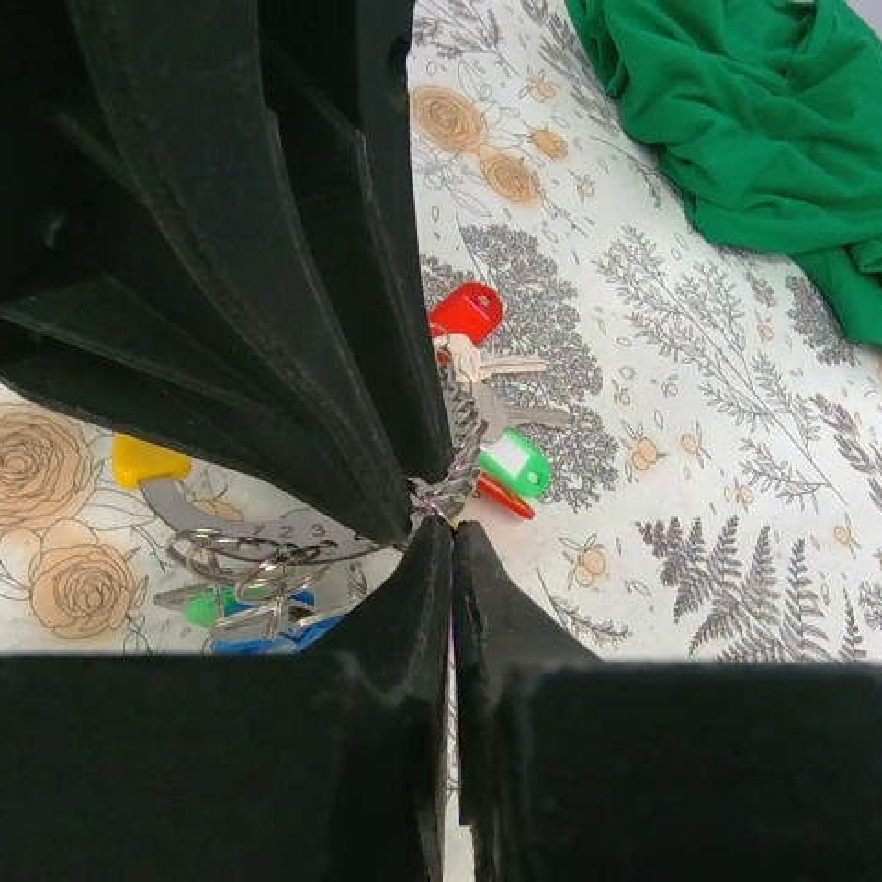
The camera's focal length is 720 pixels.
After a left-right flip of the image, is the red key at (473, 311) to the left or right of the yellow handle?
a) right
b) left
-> b
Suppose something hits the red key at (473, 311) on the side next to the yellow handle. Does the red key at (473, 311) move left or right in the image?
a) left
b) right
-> b
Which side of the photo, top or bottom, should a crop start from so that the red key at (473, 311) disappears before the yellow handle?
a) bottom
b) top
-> b
